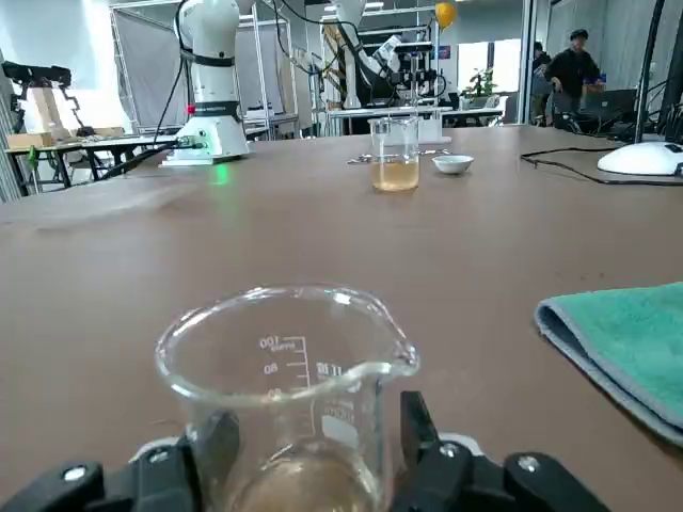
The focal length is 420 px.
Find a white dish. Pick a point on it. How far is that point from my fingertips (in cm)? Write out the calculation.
Where the fingertips would meet: pixel (320, 402), depth ≈ 15.6 cm
White dish: pixel (451, 164), depth ≈ 68.8 cm
Forward = object depth − fingertip depth = 68.8 − 15.6 = 53.2 cm
Right of the fingertips ≈ 19.0 cm
Down from the fingertips ≈ -21.0 cm
Distance = √(forward² + right² + down²) = √(53.2² + 19.0² + (-21.0)²) = 60.3 cm
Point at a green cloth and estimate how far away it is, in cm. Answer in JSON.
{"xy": [622, 335], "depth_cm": 20.0}
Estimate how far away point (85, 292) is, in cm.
32.1
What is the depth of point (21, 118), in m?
2.80
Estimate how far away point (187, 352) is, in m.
0.12
